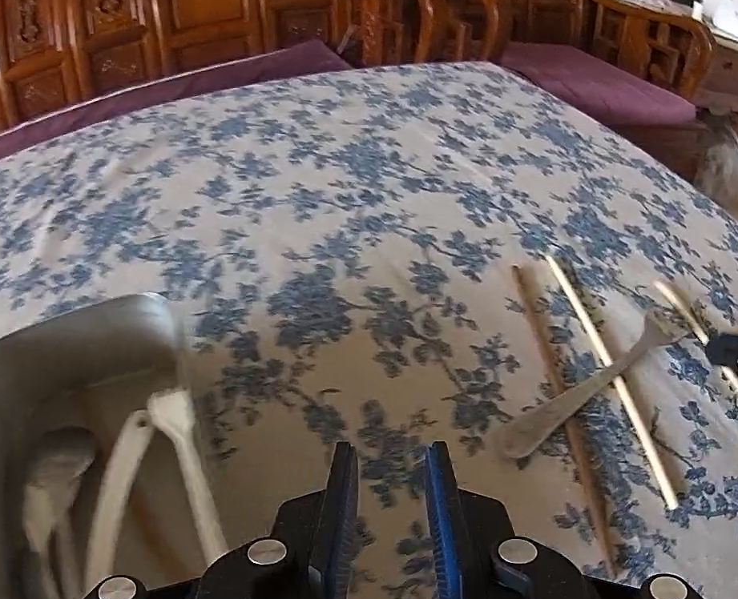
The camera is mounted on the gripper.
### Compute the depth of the point at (376, 544) in camera coordinates.
7.5 inches

### Where along the depth axis is the point at (660, 203), counting from the camera?
16.1 inches

### Could you work out the distance between the point at (660, 203) and the point at (171, 78)?
42.5 inches

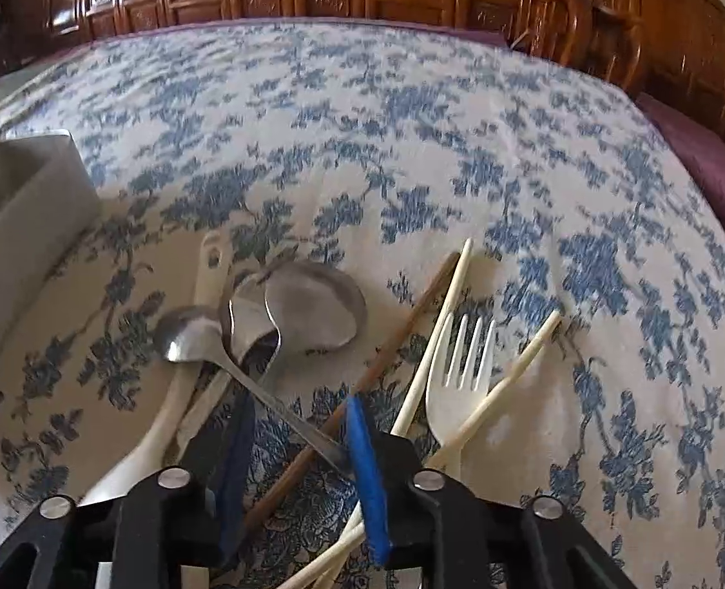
### Compute the depth of the point at (358, 20) in camera coordinates.
38.1 inches

### Where along the depth axis is the point at (217, 347), counting from the camera?
5.8 inches

### Could you work out the distance between the point at (358, 20) and the point at (607, 362)?
45.8 inches

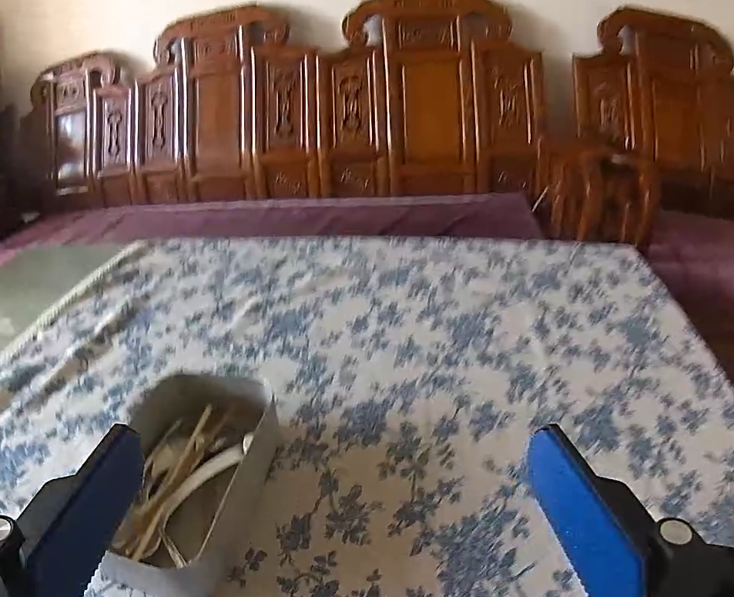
### Compute the depth of the point at (228, 532) in camera coordinates.
12.0 inches

### Where along the depth axis is the point at (185, 167), counting from the camera?
60.7 inches

### Could you work out the distance between the point at (228, 532) and the point at (360, 244)?
23.5 inches

